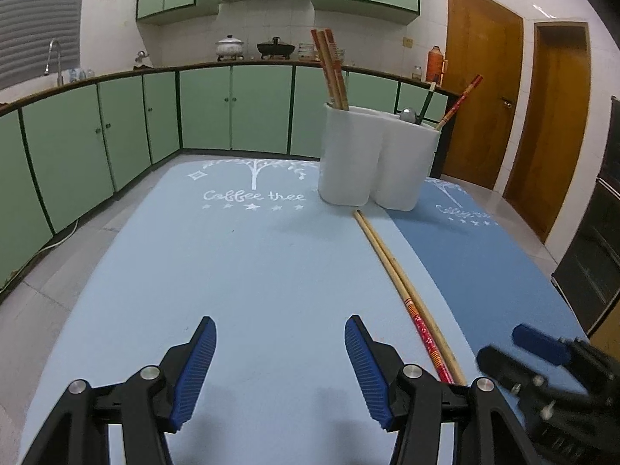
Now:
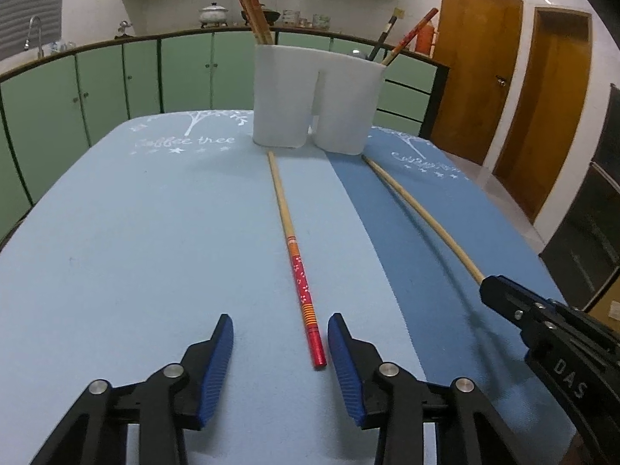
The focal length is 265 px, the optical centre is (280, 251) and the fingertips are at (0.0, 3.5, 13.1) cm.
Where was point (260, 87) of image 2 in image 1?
[332, 148]
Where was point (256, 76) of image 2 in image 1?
[327, 137]
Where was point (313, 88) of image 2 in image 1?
[378, 152]
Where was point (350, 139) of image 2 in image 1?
[407, 198]
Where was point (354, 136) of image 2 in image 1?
[410, 195]
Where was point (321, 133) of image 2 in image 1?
[381, 192]
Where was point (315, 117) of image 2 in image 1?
[377, 177]
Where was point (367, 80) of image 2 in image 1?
[425, 145]
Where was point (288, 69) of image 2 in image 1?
[360, 135]
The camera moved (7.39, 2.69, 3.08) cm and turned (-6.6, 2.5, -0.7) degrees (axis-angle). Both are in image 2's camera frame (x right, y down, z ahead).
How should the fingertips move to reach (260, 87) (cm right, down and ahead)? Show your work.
Same point in image 1: (332, 148)
Lens distortion: too large to triangulate
Depth ≈ 24.6 cm
Right of the camera ≈ -2.1 cm
Down from the camera ≈ -17.8 cm
Offset = (right, down, depth) - fingertips = (-2.1, -17.8, 24.6) - (0.0, 3.5, 13.1) = (-2.1, -21.3, 11.5) cm
Between the fingers? no
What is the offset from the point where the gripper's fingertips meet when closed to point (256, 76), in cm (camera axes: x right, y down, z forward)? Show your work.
Same point in image 1: (327, 137)
Lens distortion: too large to triangulate
Depth ≈ 24.0 cm
Right of the camera ≈ -2.6 cm
Down from the camera ≈ -19.0 cm
Offset = (right, down, depth) - fingertips = (-2.6, -19.0, 24.0) - (0.0, 3.5, 13.1) = (-2.6, -22.5, 10.9) cm
Between the fingers? no
